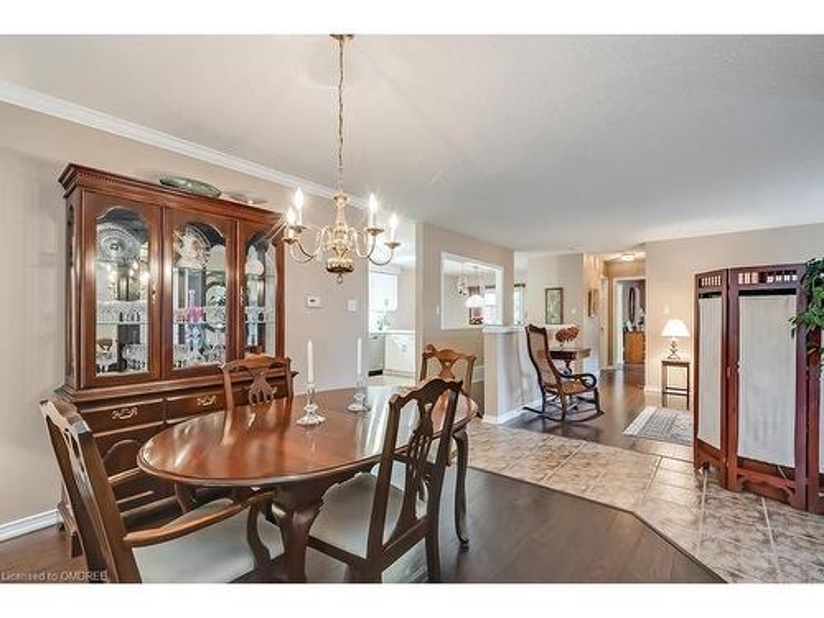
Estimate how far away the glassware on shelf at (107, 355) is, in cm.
220.9
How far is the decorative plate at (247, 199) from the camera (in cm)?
294.3
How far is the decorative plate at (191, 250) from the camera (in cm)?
256.4
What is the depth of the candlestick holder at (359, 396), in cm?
213.2
